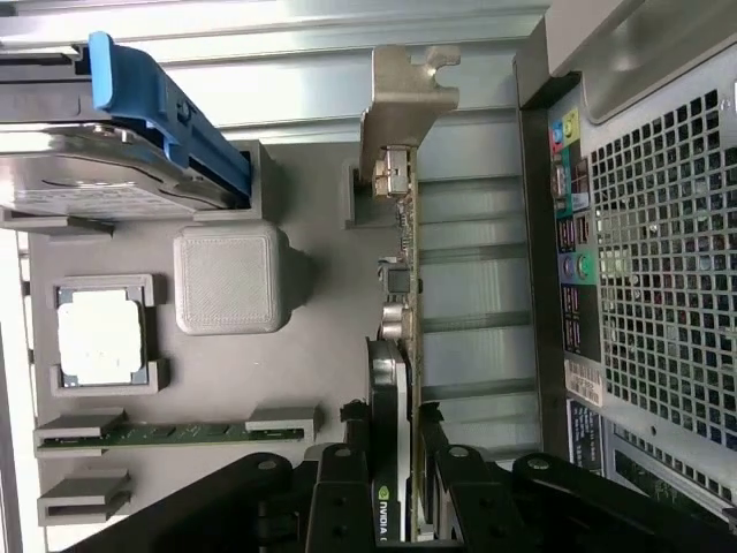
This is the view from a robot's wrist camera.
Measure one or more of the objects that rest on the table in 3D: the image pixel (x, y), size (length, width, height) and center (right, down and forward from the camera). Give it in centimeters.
gray plastic holder: [88, 497], [3.9, 1.9, 2.2], [-15.3, 12.0, 24.2] cm
gray plastic holder: [92, 422], [3.7, 1.9, 2.3], [-15.4, 8.4, 24.1] cm
gray plastic holder: [263, 418], [3.6, 1.4, 2.5], [-4.6, 7.9, 24.5] cm

